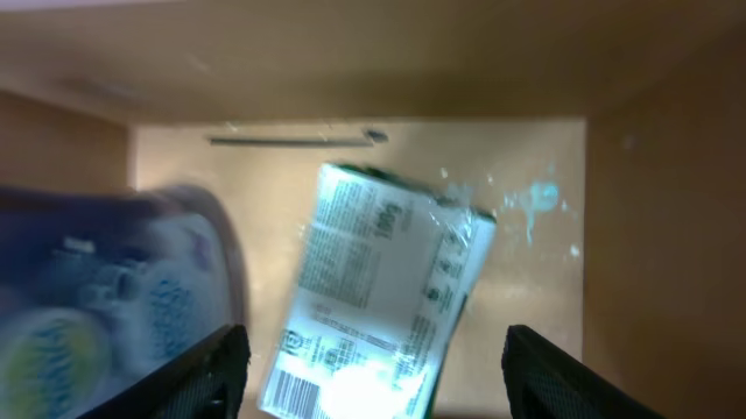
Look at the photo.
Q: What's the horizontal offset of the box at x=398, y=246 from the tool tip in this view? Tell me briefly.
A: 0.008m right, more or less.
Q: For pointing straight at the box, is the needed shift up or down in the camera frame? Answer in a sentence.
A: Go up to aim at the box.
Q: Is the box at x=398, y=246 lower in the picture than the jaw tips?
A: No.
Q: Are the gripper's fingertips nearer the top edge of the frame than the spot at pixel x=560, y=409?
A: Yes.
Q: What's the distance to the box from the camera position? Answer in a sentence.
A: I'd estimate 0.112m.
